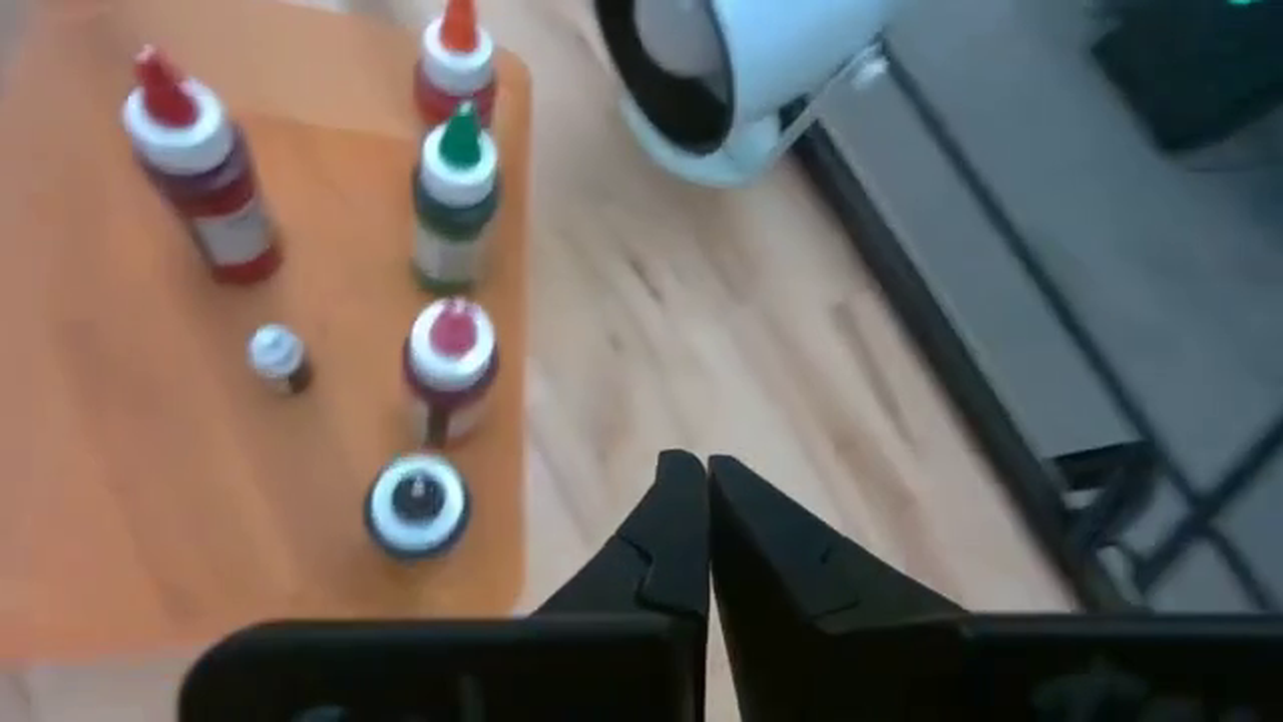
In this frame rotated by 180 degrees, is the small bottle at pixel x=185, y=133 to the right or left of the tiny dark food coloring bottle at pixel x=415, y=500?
right
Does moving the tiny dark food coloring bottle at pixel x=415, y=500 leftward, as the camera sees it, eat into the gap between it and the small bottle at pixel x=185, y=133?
yes
